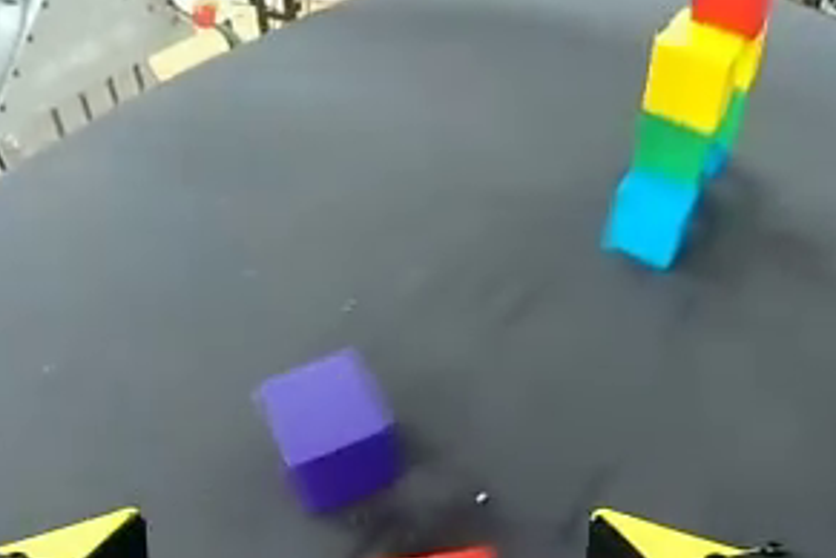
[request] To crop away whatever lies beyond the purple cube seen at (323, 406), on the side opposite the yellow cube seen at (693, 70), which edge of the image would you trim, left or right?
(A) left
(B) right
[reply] (A)
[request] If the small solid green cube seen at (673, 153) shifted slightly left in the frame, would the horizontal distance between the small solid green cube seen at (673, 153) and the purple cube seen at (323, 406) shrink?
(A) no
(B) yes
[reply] (B)
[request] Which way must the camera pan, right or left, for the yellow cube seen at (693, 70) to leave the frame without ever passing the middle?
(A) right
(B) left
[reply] (B)
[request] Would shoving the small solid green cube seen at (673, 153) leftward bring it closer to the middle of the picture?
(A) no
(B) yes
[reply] (B)
